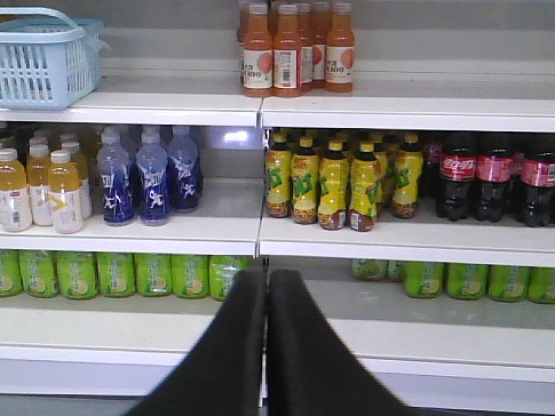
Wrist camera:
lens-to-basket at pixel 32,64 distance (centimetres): 97
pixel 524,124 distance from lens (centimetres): 111
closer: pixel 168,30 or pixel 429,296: pixel 168,30
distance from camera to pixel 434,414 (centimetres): 138
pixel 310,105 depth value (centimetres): 103
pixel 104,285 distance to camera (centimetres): 130
